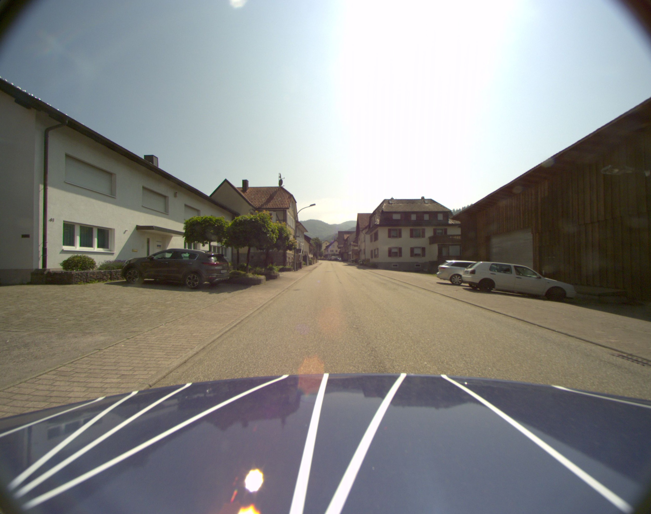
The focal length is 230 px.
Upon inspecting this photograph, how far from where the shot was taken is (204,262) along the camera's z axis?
953cm

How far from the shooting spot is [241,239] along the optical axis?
11.3 meters

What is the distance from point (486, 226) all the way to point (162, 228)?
25944 millimetres

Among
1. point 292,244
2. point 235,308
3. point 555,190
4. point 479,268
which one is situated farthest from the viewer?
point 292,244

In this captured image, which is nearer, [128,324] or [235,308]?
[128,324]

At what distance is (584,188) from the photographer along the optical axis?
35.8 ft

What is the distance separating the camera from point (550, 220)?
1299 centimetres

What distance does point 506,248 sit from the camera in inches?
708

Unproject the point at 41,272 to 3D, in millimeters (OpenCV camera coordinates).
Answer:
(-10967, 490, 8772)

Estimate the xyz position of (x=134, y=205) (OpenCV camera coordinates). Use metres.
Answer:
(-11.00, -3.10, 13.09)

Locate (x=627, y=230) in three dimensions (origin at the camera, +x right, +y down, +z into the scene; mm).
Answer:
(11970, -1141, 9112)

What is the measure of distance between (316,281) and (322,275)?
15.4 feet

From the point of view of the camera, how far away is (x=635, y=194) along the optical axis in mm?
8743

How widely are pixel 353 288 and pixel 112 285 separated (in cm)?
1092

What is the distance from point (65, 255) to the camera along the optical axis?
378 inches

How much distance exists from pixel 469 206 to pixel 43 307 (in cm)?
2678

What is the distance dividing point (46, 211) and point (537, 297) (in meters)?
21.2

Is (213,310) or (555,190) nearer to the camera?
(213,310)

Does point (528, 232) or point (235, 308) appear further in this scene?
point (528, 232)

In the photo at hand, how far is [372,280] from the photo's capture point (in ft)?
52.1

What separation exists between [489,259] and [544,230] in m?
7.62

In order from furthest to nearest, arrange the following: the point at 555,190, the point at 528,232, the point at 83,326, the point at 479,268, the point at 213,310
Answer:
the point at 528,232, the point at 555,190, the point at 479,268, the point at 213,310, the point at 83,326

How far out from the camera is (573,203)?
11488 millimetres
